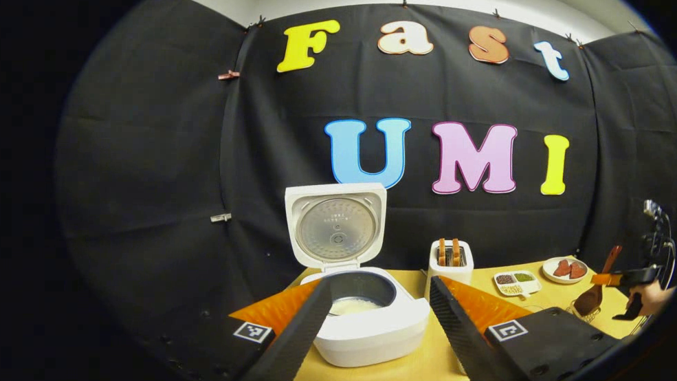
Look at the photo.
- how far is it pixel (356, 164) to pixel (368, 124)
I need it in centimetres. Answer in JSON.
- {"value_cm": 18.1}
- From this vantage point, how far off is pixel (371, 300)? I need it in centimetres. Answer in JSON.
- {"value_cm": 53.8}
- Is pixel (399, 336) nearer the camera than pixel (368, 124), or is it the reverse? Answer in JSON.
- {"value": "pixel (399, 336)"}
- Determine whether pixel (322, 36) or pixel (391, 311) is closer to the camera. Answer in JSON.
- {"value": "pixel (391, 311)"}
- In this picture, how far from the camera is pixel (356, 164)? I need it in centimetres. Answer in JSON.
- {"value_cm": 82.0}
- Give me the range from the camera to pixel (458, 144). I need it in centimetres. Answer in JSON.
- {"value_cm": 70.4}
